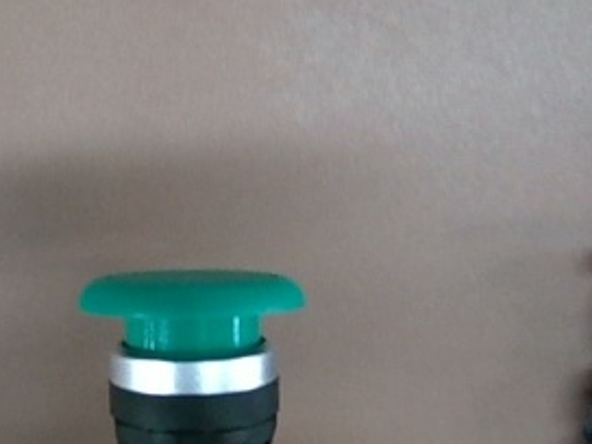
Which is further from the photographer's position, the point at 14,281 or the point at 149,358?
the point at 14,281

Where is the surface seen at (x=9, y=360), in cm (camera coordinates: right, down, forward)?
(-8.9, 4.3, 25.3)

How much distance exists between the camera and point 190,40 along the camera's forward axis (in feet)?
0.80

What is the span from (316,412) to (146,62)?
11.6cm

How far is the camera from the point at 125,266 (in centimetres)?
25.1

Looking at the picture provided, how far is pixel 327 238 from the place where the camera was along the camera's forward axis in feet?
0.82

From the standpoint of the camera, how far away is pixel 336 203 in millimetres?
250

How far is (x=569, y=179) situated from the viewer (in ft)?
0.82

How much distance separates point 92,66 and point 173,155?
3.4 centimetres

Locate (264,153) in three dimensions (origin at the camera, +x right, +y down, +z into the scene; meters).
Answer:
(-0.009, -0.019, 0.248)

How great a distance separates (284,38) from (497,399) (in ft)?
0.41

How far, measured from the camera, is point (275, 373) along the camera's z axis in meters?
0.14

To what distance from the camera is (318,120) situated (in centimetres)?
24.7

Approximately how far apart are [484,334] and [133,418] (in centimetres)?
14.6

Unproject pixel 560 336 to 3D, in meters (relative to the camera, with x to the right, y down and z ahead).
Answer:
(0.079, 0.035, 0.255)

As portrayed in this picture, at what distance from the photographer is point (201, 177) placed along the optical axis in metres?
0.25

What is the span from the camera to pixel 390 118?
24.7cm

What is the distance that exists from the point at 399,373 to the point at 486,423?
32mm

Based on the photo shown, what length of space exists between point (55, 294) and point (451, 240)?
120 mm

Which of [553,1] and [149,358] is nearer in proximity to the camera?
[149,358]

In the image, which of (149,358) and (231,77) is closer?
(149,358)
